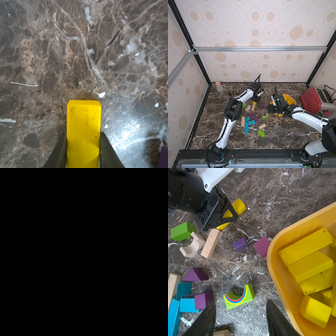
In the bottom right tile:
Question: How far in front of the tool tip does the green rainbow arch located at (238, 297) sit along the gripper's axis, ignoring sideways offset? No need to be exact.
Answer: around 0.07m

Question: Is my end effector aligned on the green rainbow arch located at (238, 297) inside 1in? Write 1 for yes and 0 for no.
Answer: 0

